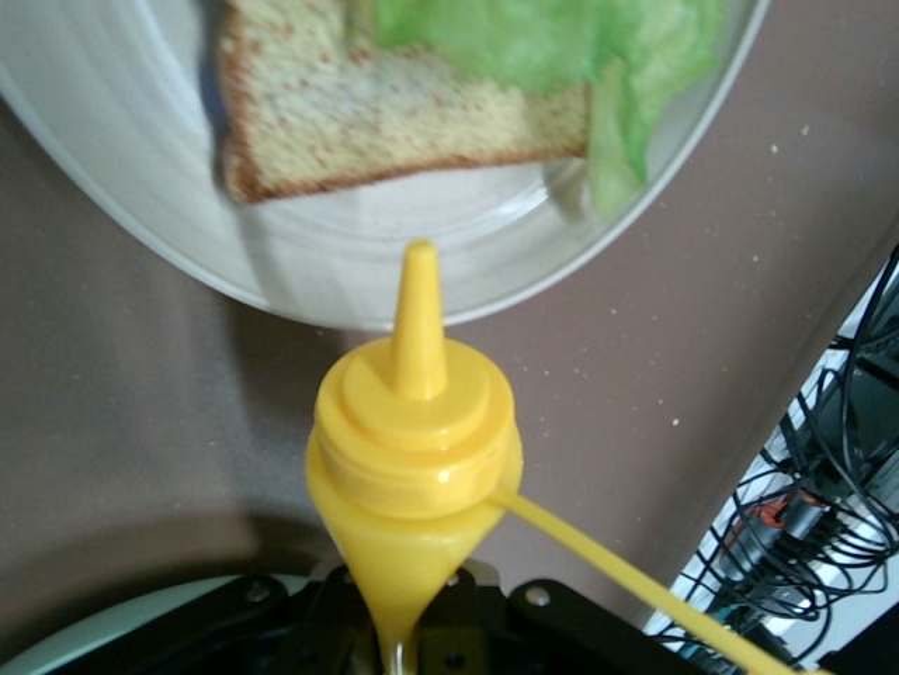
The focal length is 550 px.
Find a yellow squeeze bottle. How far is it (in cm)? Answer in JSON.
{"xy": [413, 442], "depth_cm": 9.7}
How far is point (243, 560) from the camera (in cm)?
23.7
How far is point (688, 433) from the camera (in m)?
0.389
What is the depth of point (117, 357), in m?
0.164
